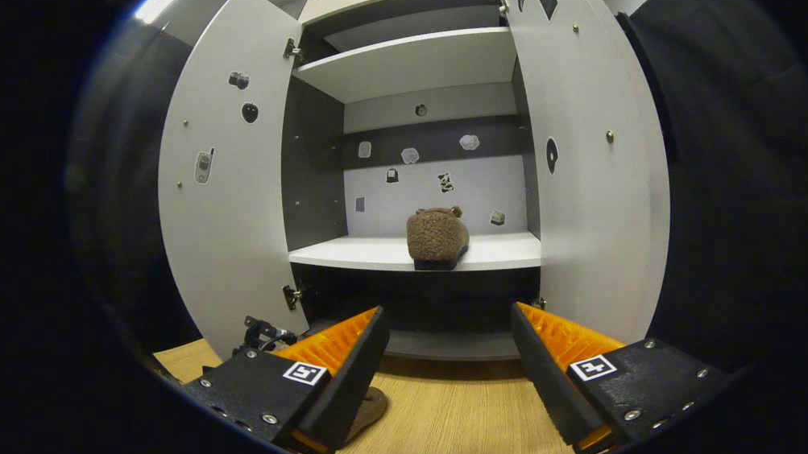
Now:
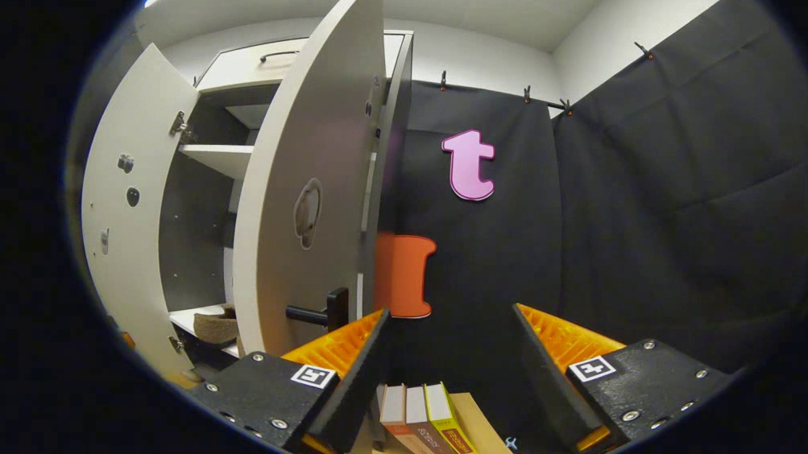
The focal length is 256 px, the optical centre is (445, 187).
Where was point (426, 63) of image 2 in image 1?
out of view
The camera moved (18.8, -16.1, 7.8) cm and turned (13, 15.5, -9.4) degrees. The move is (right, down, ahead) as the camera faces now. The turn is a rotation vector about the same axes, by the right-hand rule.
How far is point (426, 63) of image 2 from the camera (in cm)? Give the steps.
Same point in image 1: out of view, so can't triangulate
Depth by eye ≈ 151.3 cm
